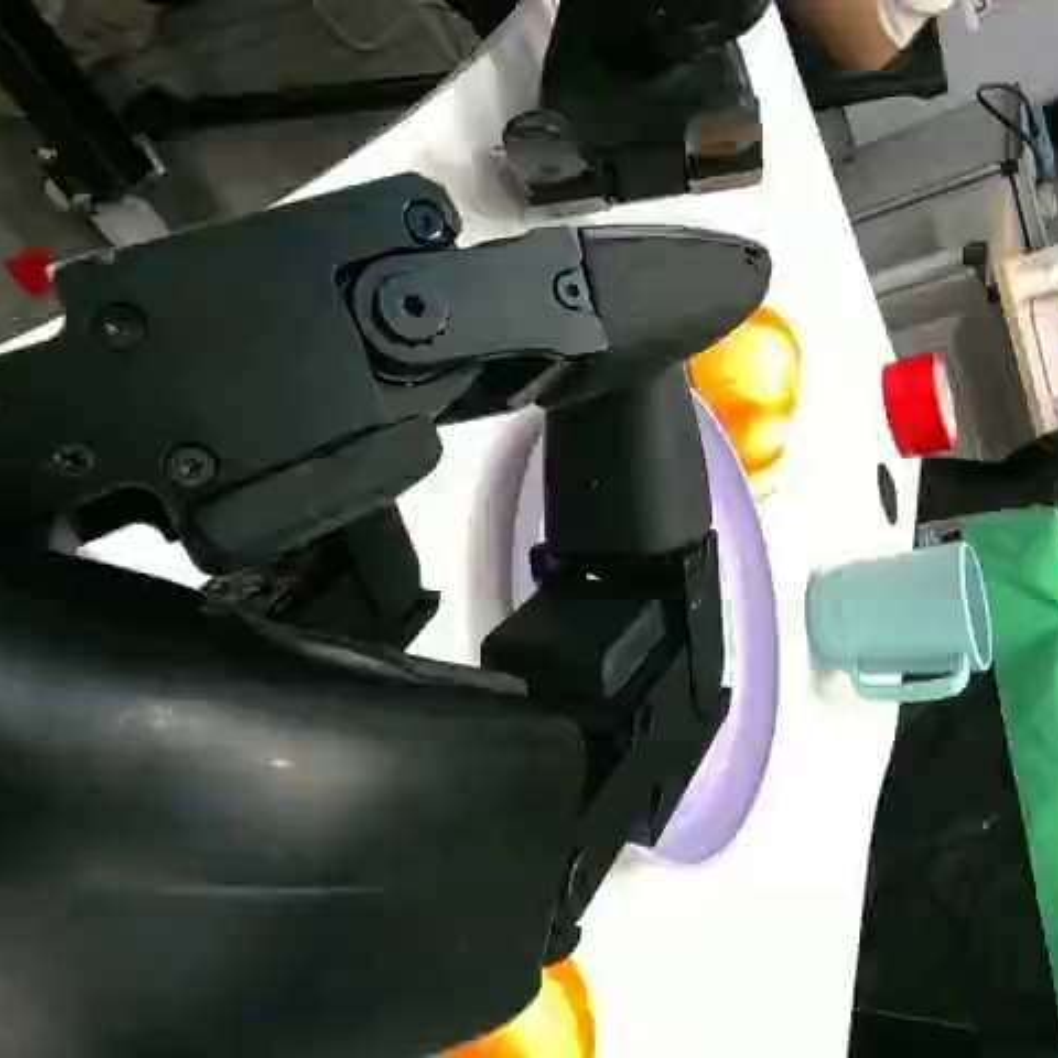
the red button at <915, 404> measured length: 94mm
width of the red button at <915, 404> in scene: 57mm
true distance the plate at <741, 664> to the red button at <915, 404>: 462mm
